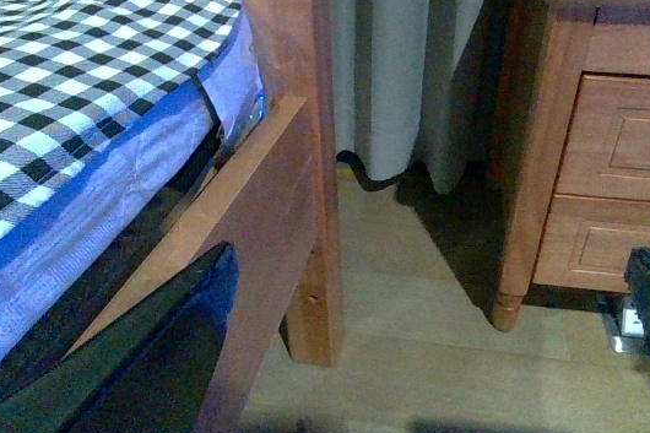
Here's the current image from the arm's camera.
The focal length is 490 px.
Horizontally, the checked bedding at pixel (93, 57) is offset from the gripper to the left.
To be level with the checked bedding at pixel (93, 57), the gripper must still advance 174 mm.
